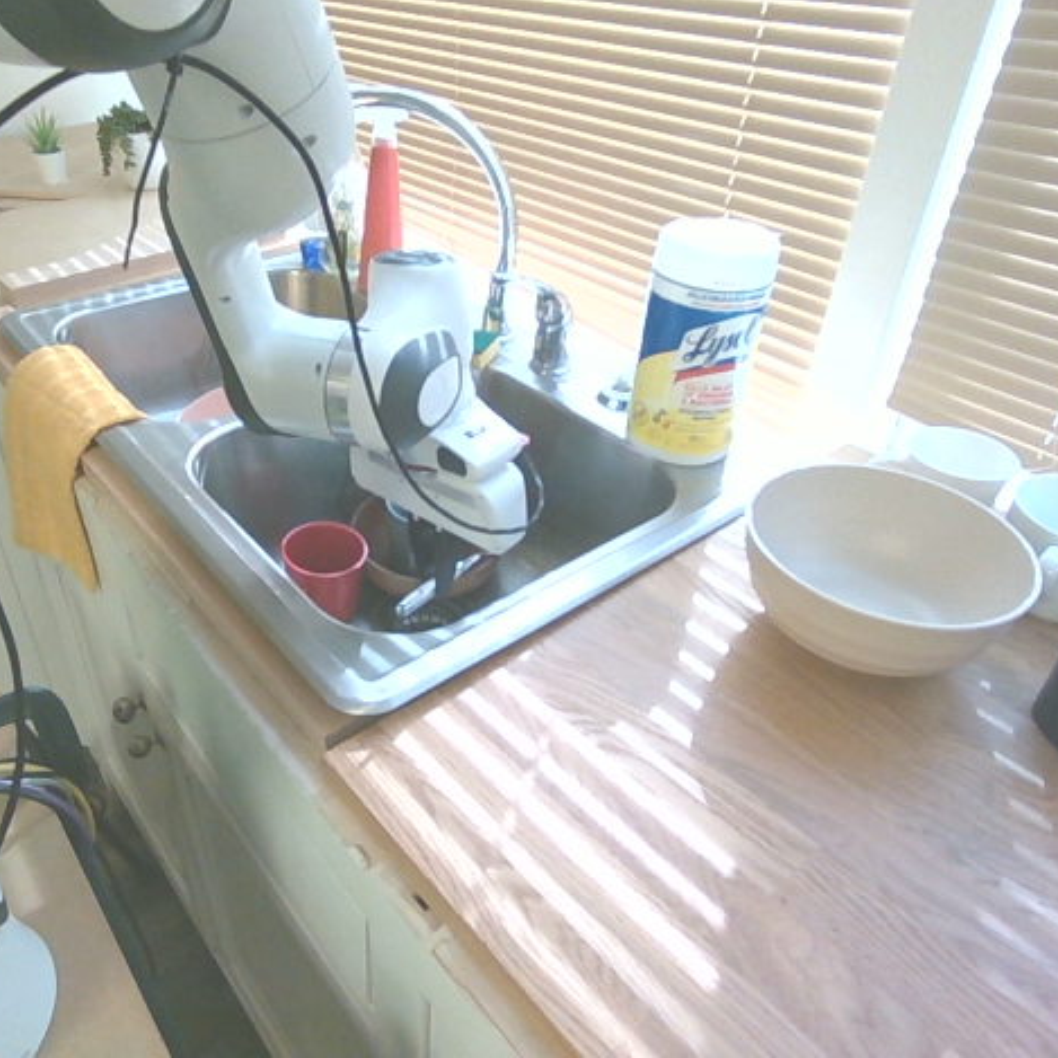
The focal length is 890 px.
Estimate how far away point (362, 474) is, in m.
0.884
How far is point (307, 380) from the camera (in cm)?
66.1
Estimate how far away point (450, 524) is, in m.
0.814
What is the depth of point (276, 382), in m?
0.673
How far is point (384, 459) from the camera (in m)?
0.848
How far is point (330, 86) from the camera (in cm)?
46.3
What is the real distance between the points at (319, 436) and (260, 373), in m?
0.065
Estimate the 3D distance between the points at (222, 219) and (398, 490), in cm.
37.8
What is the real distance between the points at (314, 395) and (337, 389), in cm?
2.1
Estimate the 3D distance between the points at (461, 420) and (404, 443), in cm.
10.8
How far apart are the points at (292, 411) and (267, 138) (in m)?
0.248
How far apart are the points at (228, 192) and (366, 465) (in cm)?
40.8
